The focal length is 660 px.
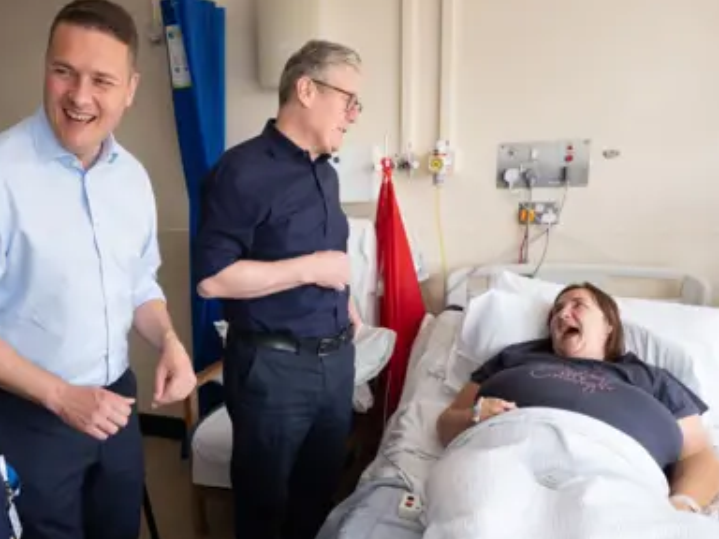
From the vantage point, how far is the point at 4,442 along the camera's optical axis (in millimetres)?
1197

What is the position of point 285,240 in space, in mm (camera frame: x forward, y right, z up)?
(1692, -192, 74)

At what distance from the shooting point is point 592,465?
141 centimetres

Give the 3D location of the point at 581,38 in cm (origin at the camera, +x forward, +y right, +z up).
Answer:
(247, 76, 81)

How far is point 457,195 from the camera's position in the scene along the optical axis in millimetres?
2669

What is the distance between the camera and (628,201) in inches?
100

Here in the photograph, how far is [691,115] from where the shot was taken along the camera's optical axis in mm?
2451

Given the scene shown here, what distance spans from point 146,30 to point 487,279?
70.2 inches

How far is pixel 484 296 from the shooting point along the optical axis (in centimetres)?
232

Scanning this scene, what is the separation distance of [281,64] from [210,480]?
159 cm

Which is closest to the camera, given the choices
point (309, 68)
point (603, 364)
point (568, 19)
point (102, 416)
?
point (102, 416)

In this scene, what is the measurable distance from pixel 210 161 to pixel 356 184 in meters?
0.61

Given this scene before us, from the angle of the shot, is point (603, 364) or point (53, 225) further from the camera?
point (603, 364)

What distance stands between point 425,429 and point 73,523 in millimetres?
1042

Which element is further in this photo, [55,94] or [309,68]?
[309,68]

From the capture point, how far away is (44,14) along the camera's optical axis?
2.92m

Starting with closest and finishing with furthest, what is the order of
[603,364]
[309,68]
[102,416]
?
[102,416]
[309,68]
[603,364]

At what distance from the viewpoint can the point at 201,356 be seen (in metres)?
2.84

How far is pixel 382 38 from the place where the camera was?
261 centimetres

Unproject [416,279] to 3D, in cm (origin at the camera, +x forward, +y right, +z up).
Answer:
(264, 21, -4)

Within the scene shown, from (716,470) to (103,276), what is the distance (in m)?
1.51

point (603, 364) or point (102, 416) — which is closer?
point (102, 416)

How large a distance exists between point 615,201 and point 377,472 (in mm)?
1429
